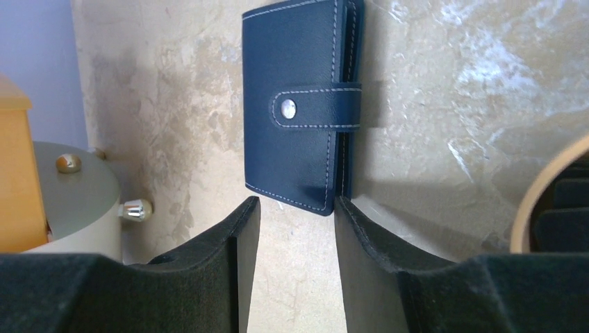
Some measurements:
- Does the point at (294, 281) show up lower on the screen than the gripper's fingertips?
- Yes.
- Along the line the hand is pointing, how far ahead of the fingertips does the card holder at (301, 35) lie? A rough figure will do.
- 6 centimetres more.
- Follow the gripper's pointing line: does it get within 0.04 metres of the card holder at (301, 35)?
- no
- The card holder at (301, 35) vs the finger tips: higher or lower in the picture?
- The card holder at (301, 35) is higher in the picture.
